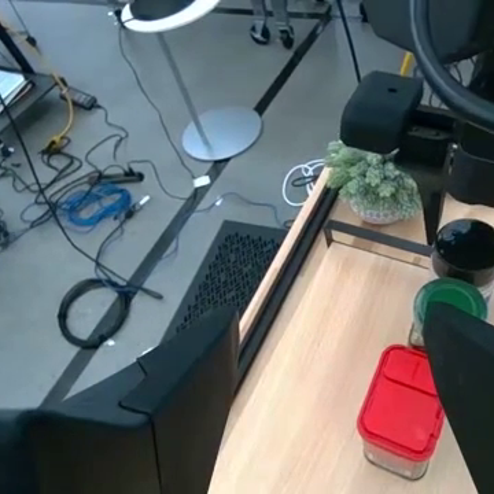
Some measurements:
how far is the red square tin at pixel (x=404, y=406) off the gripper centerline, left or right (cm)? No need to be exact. right by 6
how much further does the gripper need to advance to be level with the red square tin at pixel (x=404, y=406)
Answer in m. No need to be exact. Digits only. 0.13
